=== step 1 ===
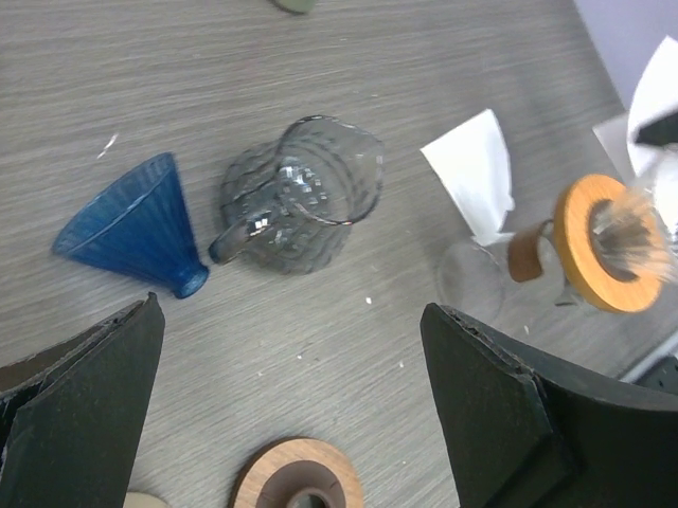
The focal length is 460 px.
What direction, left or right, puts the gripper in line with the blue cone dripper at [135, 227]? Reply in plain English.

Hmm, left.

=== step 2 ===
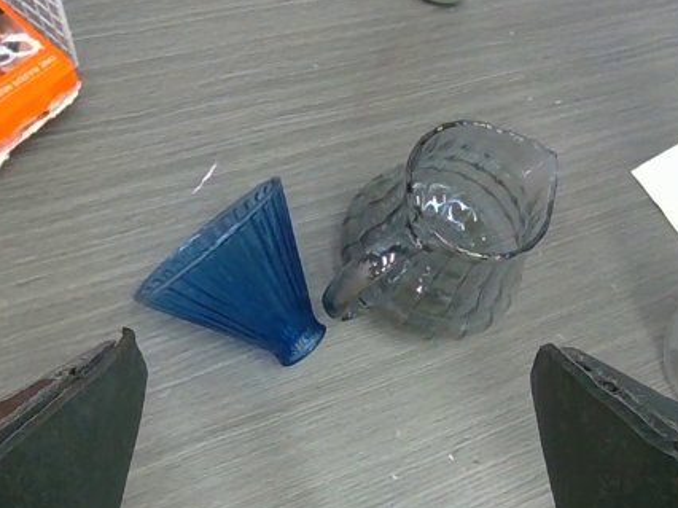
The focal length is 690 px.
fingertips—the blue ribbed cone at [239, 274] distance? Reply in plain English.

194 mm, roughly.

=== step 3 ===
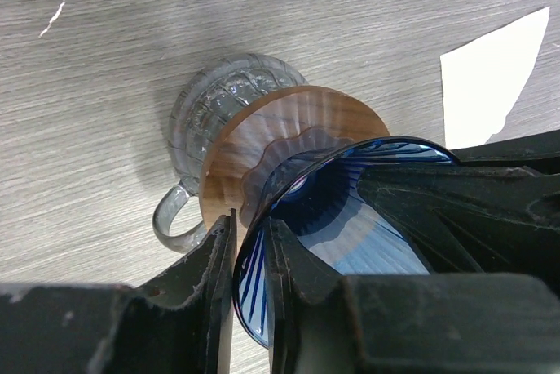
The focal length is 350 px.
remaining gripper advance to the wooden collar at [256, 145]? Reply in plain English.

Around 27 mm to go.

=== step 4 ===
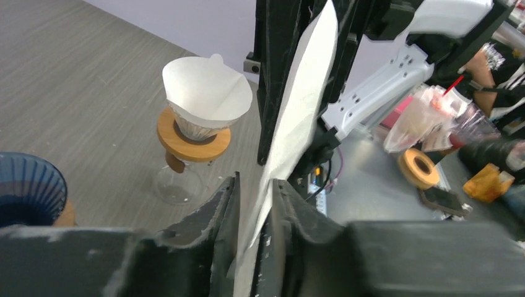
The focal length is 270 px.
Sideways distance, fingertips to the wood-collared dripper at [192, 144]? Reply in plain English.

Around 87 mm left.

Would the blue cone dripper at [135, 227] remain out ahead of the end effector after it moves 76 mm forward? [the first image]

Yep

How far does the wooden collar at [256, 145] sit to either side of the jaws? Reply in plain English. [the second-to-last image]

That's 2 mm right.

